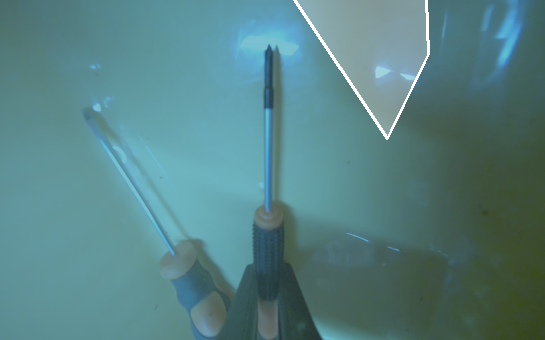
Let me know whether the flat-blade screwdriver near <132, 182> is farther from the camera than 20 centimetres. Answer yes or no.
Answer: No
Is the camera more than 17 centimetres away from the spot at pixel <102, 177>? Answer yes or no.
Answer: No
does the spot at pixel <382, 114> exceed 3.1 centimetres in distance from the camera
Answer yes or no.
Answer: Yes
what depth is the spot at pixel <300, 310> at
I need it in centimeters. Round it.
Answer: 7 centimetres
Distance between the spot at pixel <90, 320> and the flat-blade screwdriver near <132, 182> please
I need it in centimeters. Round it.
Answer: 6 centimetres
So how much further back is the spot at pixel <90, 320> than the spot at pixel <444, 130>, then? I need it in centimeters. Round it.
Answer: 2 centimetres
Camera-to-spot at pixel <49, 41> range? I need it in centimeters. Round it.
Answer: 8 centimetres
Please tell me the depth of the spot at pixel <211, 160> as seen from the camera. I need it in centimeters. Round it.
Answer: 8 centimetres
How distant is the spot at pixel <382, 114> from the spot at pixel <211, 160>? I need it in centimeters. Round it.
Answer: 6 centimetres
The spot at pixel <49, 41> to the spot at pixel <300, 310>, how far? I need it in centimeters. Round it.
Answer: 13 centimetres
